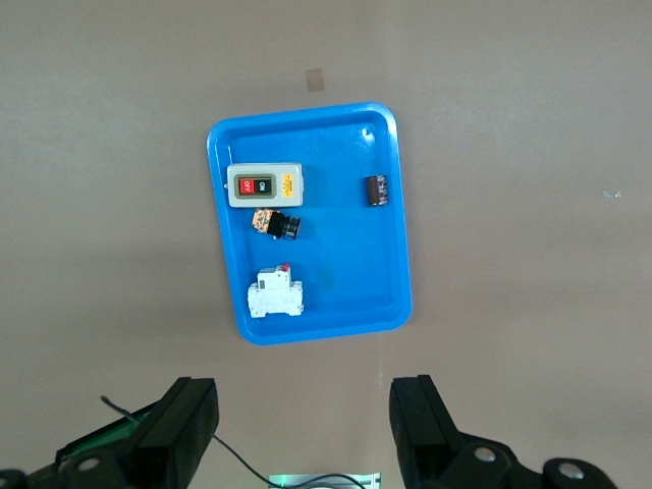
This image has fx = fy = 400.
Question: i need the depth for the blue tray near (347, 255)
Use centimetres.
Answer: It's about 60.6 cm away.

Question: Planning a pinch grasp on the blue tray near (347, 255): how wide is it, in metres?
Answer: Roughly 0.263 m.

